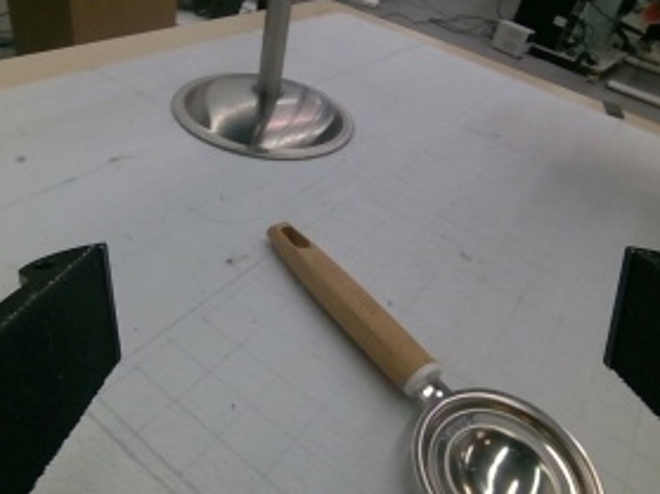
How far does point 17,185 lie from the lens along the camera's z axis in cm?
28.8

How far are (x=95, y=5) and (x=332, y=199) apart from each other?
158.2cm

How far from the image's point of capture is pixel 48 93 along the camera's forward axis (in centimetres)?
37.7

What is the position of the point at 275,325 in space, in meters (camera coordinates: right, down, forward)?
(-0.027, 0.038, 0.250)

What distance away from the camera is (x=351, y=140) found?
41.6 centimetres

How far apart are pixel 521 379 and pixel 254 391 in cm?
13.2

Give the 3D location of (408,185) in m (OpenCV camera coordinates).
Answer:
(0.057, -0.045, 0.380)

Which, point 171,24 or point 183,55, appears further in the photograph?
point 171,24

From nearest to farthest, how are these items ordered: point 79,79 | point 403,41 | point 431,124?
point 79,79 < point 431,124 < point 403,41

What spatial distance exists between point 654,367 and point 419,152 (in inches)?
13.93

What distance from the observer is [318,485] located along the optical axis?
0.637ft

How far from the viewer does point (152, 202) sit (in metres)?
0.30

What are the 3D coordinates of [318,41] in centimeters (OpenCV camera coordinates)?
(-1.4, -23.9, 59.0)

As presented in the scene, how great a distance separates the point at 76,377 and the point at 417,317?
21.7 centimetres

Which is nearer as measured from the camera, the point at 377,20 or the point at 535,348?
the point at 535,348

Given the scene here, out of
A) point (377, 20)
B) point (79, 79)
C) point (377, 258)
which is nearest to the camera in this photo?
point (377, 258)

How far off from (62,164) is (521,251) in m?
0.30

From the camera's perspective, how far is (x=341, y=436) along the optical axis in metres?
0.21

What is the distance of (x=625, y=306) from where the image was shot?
90 mm

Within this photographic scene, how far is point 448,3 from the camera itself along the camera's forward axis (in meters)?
3.58

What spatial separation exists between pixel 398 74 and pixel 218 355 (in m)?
0.42

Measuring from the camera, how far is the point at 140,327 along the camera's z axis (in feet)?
0.76

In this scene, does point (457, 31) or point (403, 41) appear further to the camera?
point (457, 31)
